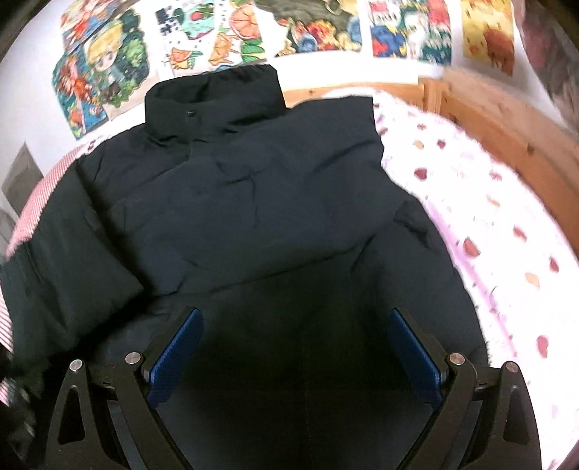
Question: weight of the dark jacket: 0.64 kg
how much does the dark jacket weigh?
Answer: the dark jacket weighs 0.64 kg.

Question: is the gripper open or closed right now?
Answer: the gripper is open, with its two fingers spread apart.

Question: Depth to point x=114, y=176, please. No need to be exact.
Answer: 28 centimeters

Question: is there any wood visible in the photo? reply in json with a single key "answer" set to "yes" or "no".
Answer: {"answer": "yes"}

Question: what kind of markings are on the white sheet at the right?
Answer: it has small red and pinkish spots scattered over it.

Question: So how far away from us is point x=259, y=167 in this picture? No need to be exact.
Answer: 21 centimeters

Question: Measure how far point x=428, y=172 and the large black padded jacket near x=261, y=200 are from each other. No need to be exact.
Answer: 16 centimeters

